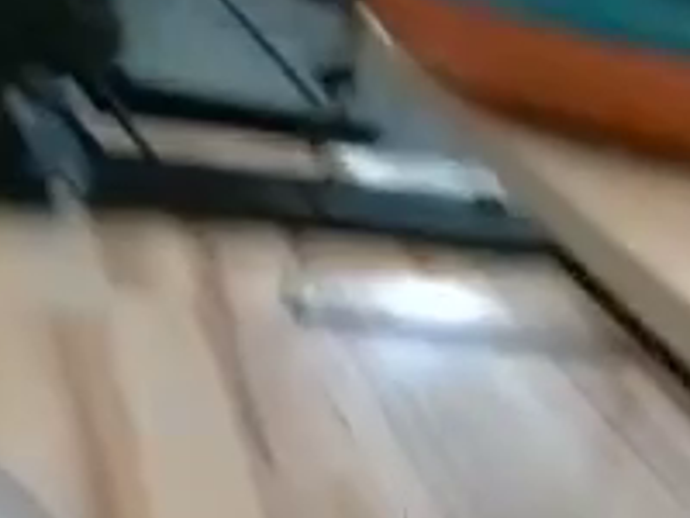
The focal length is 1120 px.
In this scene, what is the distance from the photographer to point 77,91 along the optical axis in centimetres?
62.9

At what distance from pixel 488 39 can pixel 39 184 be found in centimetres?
33.0

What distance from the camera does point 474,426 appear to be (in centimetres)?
50.2

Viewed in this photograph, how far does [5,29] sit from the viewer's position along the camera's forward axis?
582mm

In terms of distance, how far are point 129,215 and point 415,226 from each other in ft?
0.58

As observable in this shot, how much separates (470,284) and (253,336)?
178 mm

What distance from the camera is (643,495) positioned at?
48.3 centimetres

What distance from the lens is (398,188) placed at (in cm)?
75.2

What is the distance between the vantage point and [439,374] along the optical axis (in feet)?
1.78

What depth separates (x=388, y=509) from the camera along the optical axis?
422 millimetres

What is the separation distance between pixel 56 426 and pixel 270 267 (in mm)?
225

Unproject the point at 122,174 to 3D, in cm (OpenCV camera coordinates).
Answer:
(-13.2, -4.9, 65.4)

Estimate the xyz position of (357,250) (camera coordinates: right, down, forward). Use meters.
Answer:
(0.005, -0.004, 0.680)

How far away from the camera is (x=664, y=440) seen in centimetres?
53.8

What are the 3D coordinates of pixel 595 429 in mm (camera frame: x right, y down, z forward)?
(113, 80, 531)

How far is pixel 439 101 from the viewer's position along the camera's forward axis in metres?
0.39
